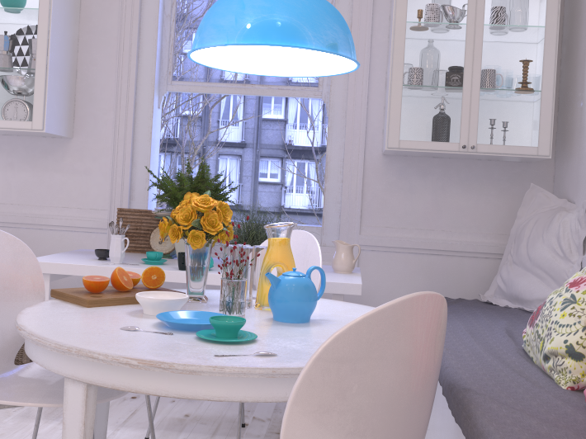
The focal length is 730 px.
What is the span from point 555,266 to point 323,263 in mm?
1251

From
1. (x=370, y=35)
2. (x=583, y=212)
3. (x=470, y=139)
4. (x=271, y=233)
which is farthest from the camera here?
(x=370, y=35)

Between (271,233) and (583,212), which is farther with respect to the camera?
(583,212)

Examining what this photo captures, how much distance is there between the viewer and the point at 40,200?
4.28m

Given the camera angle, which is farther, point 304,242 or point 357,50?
point 357,50

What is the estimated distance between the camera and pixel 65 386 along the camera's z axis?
1624 mm

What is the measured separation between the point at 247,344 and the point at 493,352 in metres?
1.14

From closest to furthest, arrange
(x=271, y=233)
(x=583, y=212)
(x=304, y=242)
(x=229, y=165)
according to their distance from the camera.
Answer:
(x=271, y=233)
(x=304, y=242)
(x=583, y=212)
(x=229, y=165)

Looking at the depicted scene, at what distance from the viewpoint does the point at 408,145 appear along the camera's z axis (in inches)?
146

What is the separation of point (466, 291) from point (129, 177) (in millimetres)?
2023

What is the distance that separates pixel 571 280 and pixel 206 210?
1.16 meters

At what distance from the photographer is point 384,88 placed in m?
4.09

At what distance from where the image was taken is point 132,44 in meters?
4.21

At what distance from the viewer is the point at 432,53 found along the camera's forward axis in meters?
3.68

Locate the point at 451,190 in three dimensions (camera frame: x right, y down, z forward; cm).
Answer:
(88, -16, 408)

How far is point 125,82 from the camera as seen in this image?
13.8 ft

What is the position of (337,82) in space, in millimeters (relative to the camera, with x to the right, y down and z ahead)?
(251, -779, 4150)

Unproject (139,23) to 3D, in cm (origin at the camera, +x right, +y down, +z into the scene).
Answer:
(-89, -115, 423)

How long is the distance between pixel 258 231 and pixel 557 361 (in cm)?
175

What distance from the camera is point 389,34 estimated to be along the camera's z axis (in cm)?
395

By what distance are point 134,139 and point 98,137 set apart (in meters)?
0.20

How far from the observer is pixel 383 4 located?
4080 mm

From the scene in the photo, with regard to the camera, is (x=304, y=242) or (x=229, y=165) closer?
(x=304, y=242)
